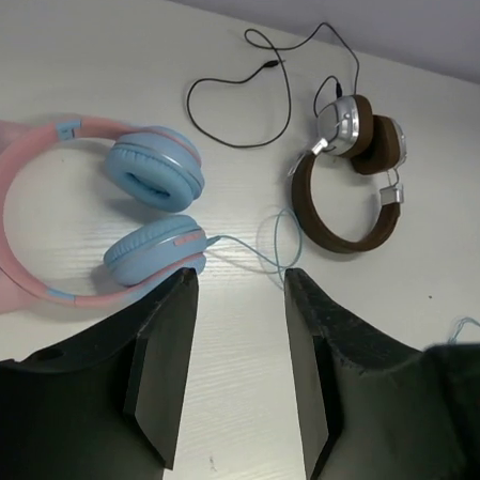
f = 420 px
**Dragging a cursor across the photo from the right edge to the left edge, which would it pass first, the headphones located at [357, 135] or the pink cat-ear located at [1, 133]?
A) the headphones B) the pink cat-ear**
A

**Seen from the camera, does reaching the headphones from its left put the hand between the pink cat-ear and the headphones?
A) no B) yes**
B

